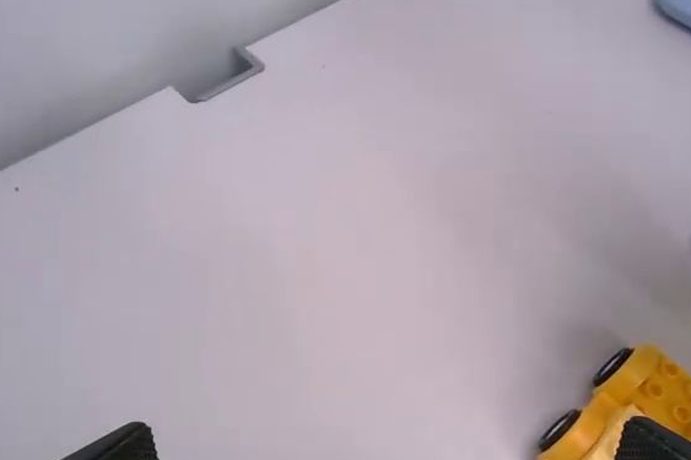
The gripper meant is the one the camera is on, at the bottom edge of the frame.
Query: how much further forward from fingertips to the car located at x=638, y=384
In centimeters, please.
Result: around 11.5 centimeters
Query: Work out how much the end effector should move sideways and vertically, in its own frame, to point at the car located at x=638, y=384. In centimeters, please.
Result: 12.3 centimeters right and 7.9 centimeters down
